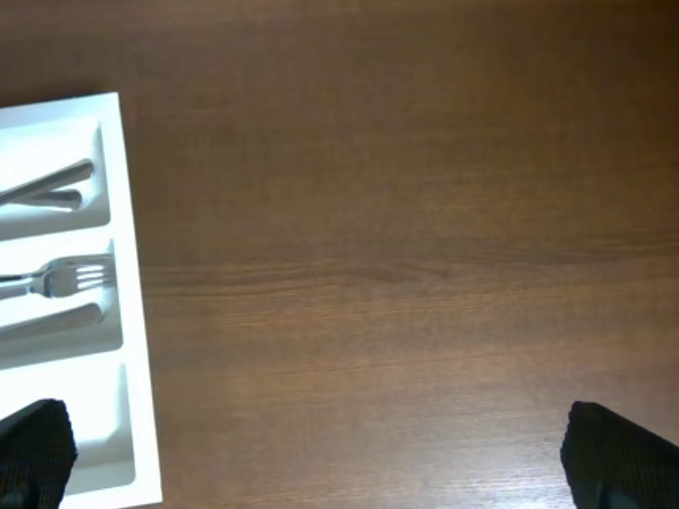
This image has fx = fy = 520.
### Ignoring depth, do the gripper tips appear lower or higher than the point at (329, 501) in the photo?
higher

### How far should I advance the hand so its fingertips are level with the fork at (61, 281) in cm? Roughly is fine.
approximately 32 cm

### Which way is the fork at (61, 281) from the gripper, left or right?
left

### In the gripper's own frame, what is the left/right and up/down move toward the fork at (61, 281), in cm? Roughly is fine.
22 cm left, 15 cm down

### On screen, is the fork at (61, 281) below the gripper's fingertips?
no

